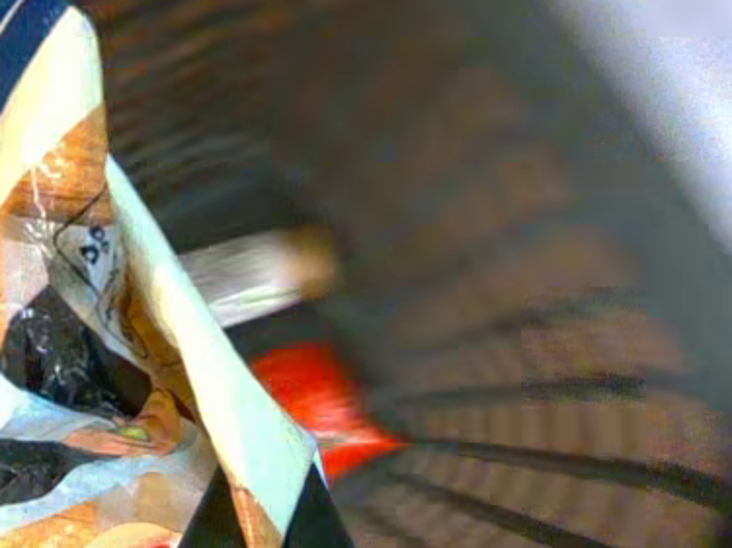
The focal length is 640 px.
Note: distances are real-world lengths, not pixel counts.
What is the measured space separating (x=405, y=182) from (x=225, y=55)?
0.340ft

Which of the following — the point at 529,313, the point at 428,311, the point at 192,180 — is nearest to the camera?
the point at 529,313

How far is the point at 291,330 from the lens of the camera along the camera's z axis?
424 mm

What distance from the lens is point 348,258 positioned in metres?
0.385

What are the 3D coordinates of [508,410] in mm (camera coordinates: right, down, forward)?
(67, 65, 316)

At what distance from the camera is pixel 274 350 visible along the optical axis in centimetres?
41.7

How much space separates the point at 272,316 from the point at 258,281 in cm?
2.5

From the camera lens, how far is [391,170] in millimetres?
311

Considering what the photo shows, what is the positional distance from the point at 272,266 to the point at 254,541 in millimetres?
356

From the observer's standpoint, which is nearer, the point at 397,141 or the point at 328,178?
the point at 397,141

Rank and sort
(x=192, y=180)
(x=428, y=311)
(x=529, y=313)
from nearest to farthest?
(x=529, y=313) < (x=428, y=311) < (x=192, y=180)

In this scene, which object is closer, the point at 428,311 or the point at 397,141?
the point at 397,141

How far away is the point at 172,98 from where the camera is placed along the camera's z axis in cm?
30.2

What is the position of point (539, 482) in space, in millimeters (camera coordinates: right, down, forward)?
(73, 90, 287)

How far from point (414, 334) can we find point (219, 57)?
182 millimetres

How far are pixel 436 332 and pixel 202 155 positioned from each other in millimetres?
173

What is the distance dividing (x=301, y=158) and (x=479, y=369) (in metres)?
0.147

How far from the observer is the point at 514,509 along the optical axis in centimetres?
29.1

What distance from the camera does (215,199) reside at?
42.0cm

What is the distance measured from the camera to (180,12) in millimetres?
249

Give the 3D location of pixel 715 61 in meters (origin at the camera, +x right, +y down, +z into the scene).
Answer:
(0.204, -0.126, 0.403)

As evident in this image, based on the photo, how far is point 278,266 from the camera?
424 millimetres

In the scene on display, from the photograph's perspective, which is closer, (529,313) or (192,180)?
(529,313)
